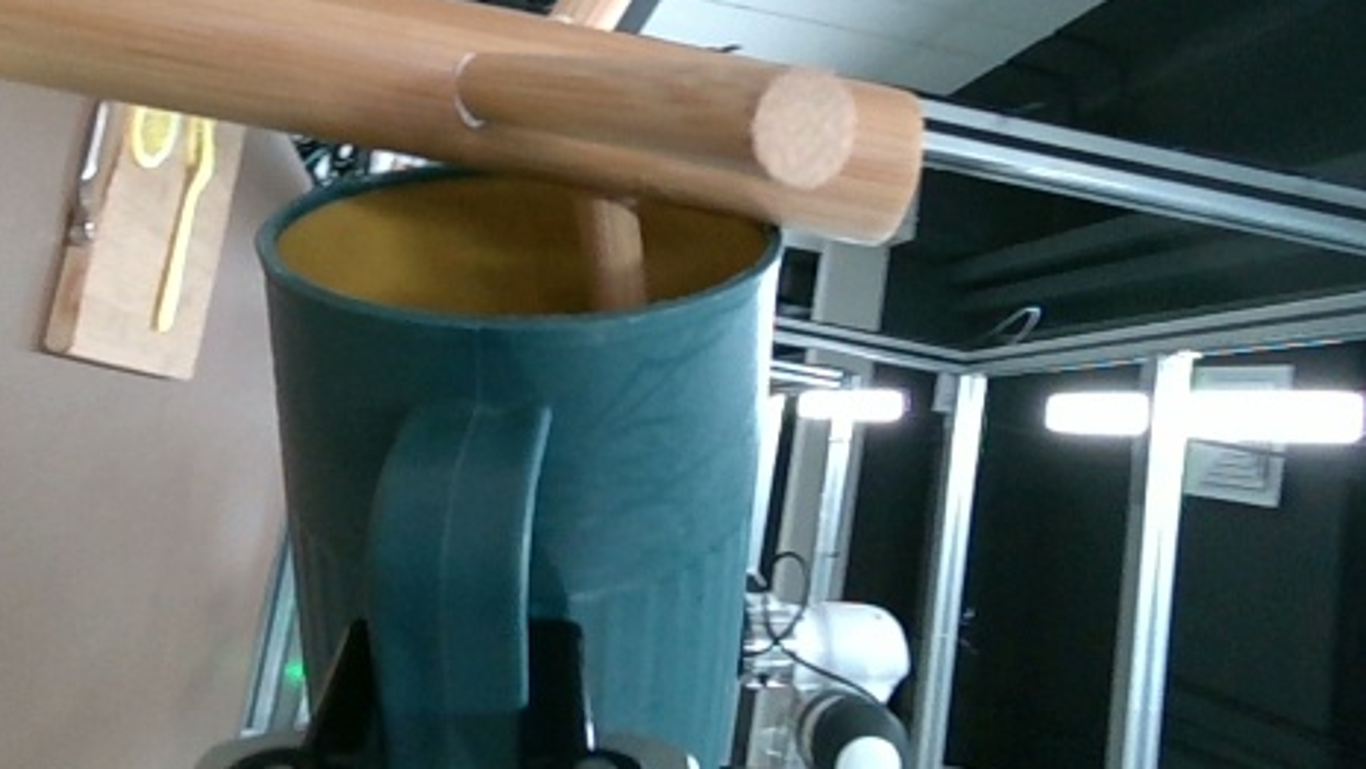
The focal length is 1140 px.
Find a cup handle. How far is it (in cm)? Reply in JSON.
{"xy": [459, 623], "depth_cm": 12.2}
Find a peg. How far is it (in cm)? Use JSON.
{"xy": [612, 253], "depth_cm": 18.2}
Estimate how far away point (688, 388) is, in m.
0.143
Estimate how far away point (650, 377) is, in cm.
14.0
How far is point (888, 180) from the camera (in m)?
0.169
